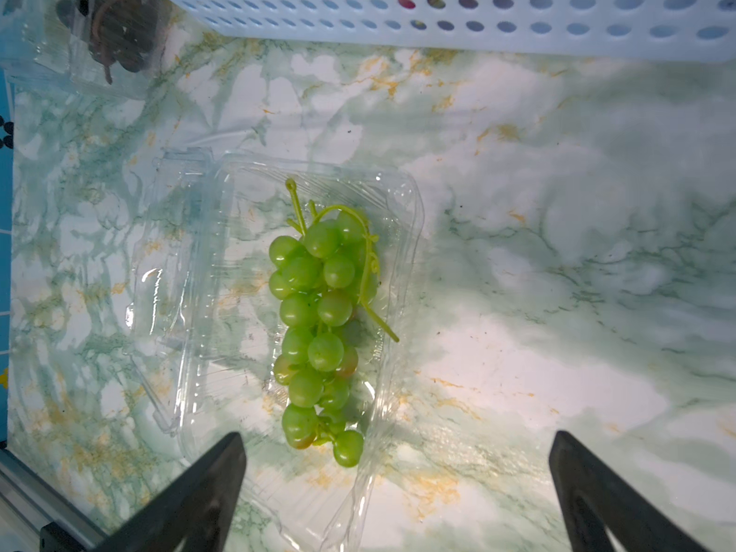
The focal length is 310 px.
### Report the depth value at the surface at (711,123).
12.2 cm

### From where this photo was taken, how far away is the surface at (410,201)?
18.4 cm

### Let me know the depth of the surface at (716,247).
12.2 cm

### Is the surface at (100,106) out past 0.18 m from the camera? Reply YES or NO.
YES

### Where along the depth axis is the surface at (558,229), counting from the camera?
14.9 cm

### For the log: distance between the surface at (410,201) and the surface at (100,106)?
36.3 cm

